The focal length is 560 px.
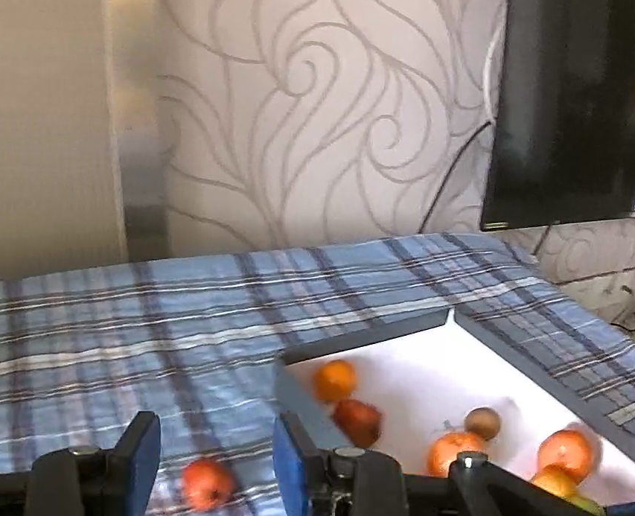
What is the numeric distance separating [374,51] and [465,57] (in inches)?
6.46

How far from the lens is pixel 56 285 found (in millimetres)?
498

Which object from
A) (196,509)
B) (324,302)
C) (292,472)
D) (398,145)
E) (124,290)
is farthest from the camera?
(398,145)

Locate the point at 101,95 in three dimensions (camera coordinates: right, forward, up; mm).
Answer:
(-229, 557, 181)

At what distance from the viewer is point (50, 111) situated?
0.54 metres

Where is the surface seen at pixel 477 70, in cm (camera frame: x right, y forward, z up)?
(25.6, 80.9, 29.0)

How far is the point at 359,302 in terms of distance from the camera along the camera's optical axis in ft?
1.86

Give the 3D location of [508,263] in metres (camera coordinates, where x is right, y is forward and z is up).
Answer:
(0.242, 0.675, -0.004)

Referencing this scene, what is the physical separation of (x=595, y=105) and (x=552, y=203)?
18.5 centimetres

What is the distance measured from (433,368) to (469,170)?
0.50 meters

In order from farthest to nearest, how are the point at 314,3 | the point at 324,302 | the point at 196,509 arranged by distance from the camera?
the point at 314,3 → the point at 324,302 → the point at 196,509

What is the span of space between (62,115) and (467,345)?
472mm

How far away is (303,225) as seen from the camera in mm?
792

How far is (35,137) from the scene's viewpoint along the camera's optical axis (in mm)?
543

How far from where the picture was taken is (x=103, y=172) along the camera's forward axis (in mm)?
592

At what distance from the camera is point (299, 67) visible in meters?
0.69

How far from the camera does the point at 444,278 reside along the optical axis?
0.62 meters

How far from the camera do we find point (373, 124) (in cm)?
77.4

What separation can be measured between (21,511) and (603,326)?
608 millimetres

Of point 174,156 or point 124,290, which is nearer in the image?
point 124,290

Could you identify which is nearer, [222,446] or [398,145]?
[222,446]

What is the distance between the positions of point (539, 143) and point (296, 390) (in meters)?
0.62

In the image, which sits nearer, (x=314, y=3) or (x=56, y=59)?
(x=56, y=59)
